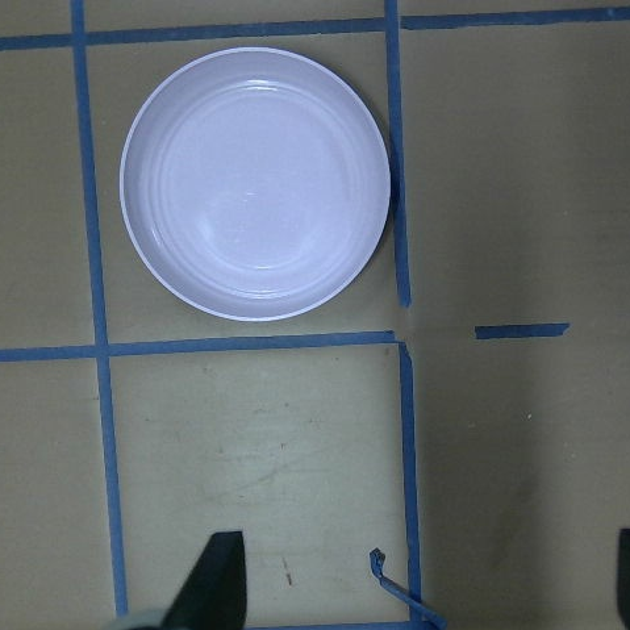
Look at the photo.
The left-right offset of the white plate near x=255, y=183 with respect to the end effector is 11.4 centimeters to the left.
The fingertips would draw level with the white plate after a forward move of 32.3 centimeters.
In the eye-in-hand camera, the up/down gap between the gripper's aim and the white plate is 12.8 centimeters up.
